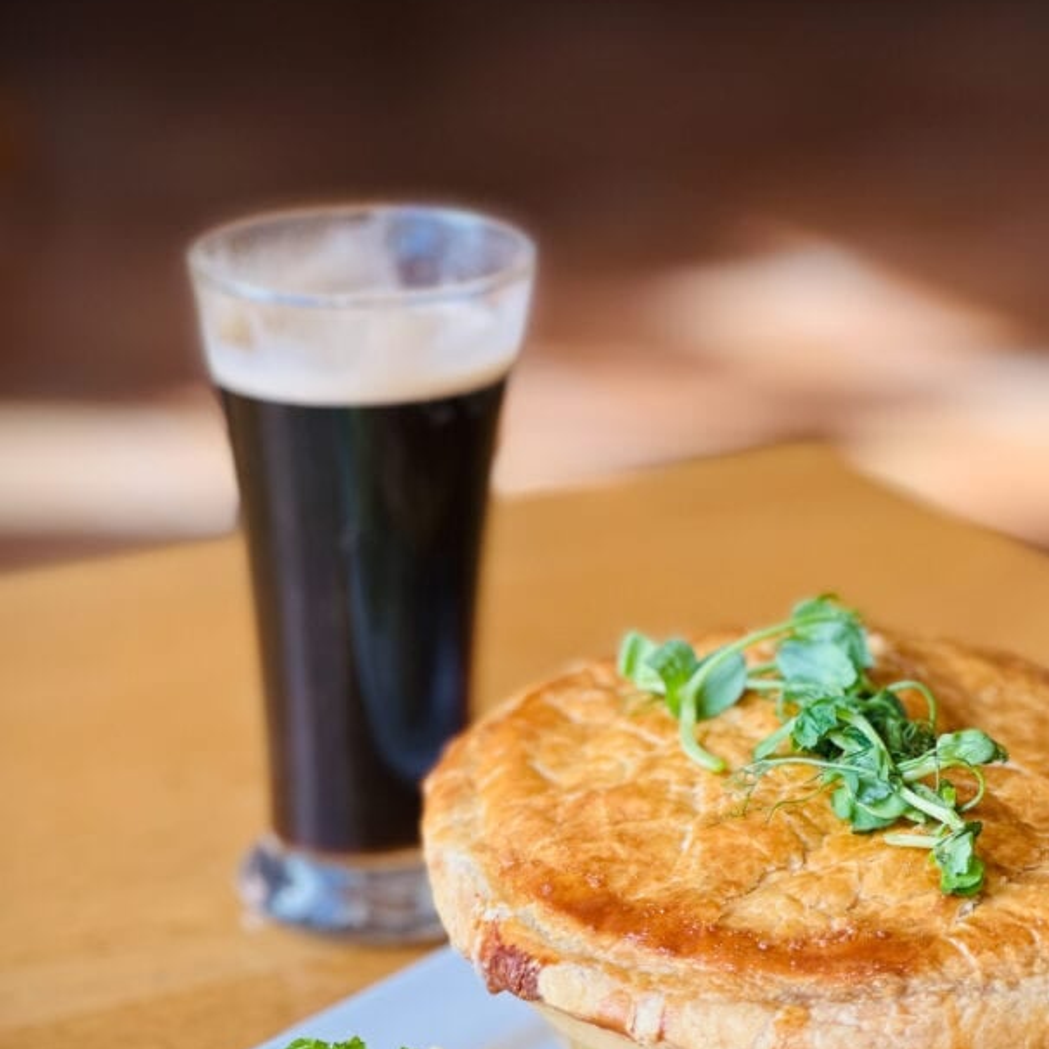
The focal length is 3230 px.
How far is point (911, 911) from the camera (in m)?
0.558
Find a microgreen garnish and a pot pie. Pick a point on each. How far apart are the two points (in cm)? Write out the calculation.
Microgreen garnish: pixel (833, 731), depth ≈ 59.4 cm
Pot pie: pixel (840, 946), depth ≈ 55.1 cm
Offset in the image plane ≈ 3.8 cm
Depth offset = 59.4 - 55.1 = 4.3 cm
Total distance = sqrt(offset in the image plane^2 + depth offset^2) = sqrt(3.8^2 + 4.3^2) = 5.7 cm
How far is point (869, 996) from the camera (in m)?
0.545
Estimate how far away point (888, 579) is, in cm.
91.6
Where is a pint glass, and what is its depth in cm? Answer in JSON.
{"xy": [360, 523], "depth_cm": 69.9}
